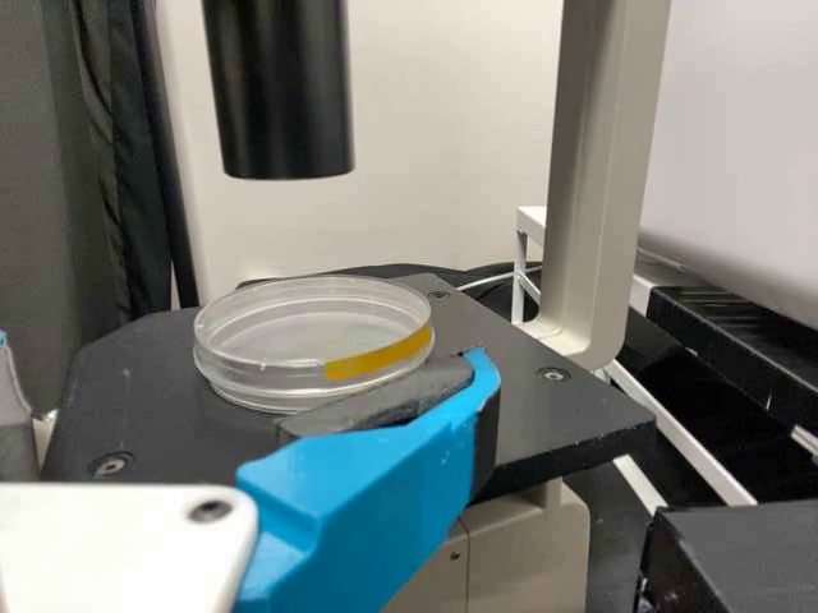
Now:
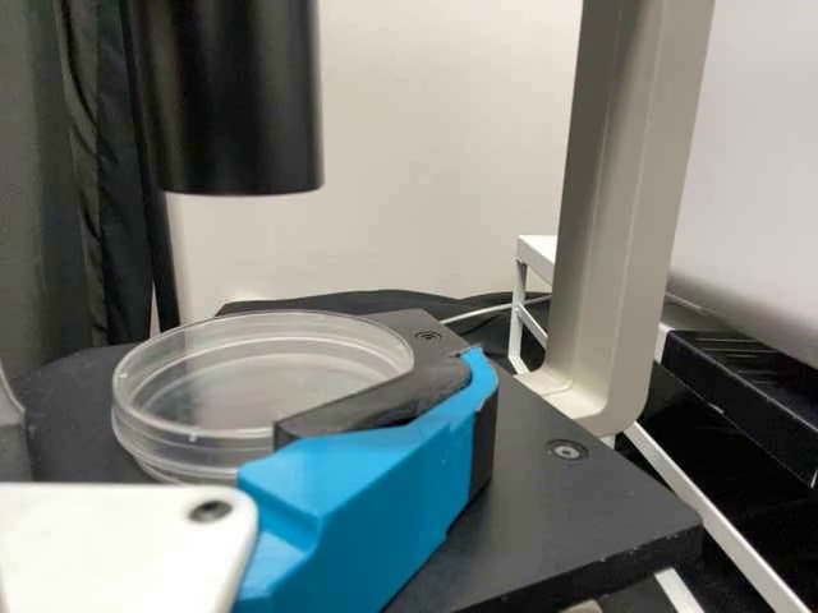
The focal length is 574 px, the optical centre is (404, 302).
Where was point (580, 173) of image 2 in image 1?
[563, 150]
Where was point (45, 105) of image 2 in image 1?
[64, 98]
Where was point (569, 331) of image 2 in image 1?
[558, 287]
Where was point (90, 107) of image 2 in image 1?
[105, 99]
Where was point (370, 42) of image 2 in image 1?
[369, 24]
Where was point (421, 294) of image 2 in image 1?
[427, 267]
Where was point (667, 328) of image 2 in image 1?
[651, 285]
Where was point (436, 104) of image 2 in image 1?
[436, 81]
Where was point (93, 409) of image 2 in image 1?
[173, 358]
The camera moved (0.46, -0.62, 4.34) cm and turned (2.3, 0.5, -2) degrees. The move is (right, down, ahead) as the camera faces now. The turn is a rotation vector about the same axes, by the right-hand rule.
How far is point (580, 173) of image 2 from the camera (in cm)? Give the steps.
Match in image 1: (563, 150)
Lens distortion: small
Corrected for the turn = (563, 150) rotated by (-2.3, -0.5, 2) degrees = (561, 180)
Shift in x = 561 - 580 = -19 px
Pixels from centre = 561 - 404 = 157 px
Depth = (focal length * move right - pixels from centre * move ahead) / shift = (574 * 0.46 - 157 * 4.34) / (-19) = (264.04 - 681.38) / (-19) = -417.34 / (-19) = 22.0 cm
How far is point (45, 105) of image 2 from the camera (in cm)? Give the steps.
Match in image 1: (64, 98)
Lens distortion: small
Corrected for the turn = (64, 98) rotated by (-2.3, -0.5, 2) degrees = (69, 111)
Shift in x = 69 - 45 = 24 px
Pixels from centre = 69 - 404 = -335 px
Depth = (focal length * move right - pixels from centre * move ahead) / shift = (574 * 0.46 - (-335) * 4.34) / 24 = (264.04 - (-1453.9)) / 24 = 1717.94 / 24 = 71.6 cm
